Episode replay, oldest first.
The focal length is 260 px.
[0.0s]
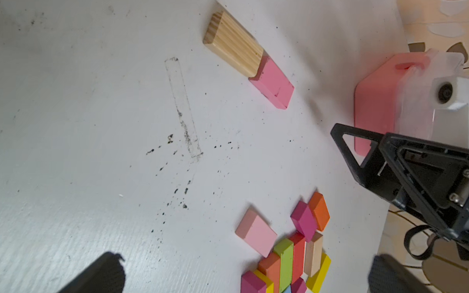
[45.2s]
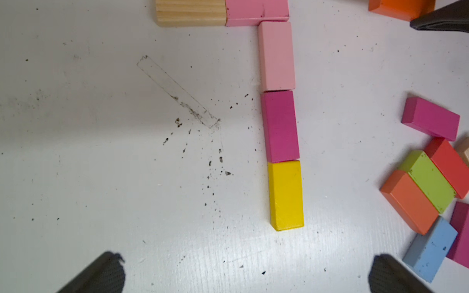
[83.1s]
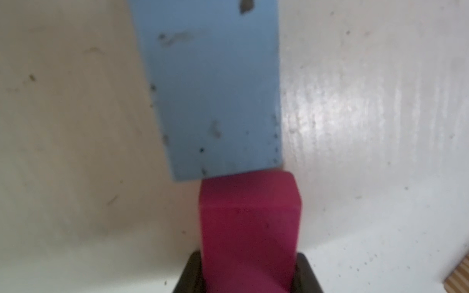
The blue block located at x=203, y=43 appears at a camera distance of 5.0cm.
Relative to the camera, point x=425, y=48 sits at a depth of 6.7cm.
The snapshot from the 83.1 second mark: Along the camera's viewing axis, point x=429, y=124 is 7.9cm out.
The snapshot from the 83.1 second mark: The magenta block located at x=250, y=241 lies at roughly 7.6cm from the camera.
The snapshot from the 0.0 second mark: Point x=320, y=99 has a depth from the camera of 37.2cm.
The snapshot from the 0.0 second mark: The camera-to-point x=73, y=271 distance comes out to 18.9cm.
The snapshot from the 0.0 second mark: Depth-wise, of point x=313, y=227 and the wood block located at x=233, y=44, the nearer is the wood block located at x=233, y=44.
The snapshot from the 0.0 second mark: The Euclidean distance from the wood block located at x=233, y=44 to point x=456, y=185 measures 22.5cm.
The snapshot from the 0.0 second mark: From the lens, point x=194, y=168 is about 23.9cm away.
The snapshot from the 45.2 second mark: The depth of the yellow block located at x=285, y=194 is 23.8cm.
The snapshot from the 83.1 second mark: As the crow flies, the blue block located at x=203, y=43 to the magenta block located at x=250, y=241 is 5.3cm.
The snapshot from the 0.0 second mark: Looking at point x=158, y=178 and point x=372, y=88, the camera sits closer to point x=158, y=178.
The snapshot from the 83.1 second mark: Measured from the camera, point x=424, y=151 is 8.4cm away.
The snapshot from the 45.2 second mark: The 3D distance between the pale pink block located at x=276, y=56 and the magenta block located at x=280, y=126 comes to 6.1cm.
